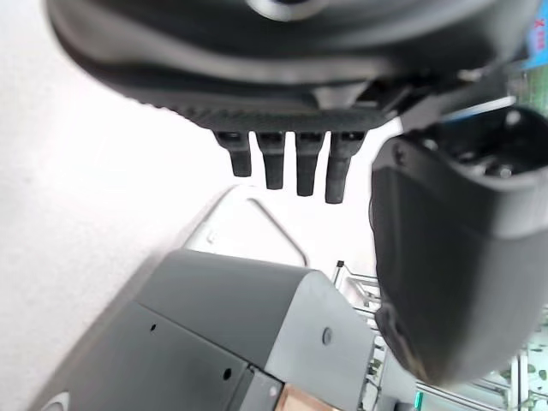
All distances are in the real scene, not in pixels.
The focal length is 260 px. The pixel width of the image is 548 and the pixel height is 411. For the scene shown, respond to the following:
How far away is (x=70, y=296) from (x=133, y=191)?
214 millimetres

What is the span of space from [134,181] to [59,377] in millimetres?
364

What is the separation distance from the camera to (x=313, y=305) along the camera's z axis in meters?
0.336

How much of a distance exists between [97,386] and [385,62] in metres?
0.513

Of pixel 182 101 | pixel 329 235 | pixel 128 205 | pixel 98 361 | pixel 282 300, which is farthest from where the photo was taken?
pixel 329 235

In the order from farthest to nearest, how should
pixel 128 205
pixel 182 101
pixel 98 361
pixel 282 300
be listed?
pixel 128 205, pixel 98 361, pixel 282 300, pixel 182 101

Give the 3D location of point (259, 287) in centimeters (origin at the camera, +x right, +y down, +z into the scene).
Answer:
(-3.6, 9.9, 34.9)

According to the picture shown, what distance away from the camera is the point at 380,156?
0.067m

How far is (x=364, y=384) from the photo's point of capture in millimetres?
446

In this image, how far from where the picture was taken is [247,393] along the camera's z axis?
0.258m

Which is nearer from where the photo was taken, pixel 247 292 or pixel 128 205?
pixel 247 292

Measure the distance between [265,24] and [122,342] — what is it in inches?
19.86

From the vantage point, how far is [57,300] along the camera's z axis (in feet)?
1.432

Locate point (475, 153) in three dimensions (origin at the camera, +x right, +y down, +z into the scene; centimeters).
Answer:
(4.2, -1.3, 5.8)

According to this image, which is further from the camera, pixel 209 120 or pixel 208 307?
pixel 208 307

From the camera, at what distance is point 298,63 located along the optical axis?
47 millimetres

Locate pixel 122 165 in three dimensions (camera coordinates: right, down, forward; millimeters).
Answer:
(-323, -95, 516)

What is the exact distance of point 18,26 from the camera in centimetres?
39.6

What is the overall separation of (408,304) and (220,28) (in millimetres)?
77

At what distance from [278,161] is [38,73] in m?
0.528

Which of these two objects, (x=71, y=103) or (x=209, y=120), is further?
(x=71, y=103)

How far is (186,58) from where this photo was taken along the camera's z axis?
4.8 centimetres

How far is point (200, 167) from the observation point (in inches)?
25.53
